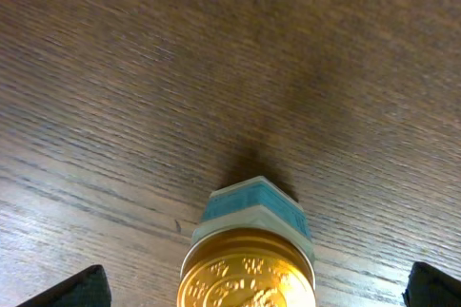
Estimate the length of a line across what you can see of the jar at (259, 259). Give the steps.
True size ≈ 3.8 cm
Endpoints: (185, 259), (313, 259)
Apparent size = 313 − 185 = 128 px
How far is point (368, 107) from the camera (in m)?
0.121
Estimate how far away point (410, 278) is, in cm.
9.5
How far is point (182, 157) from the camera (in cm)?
12.8
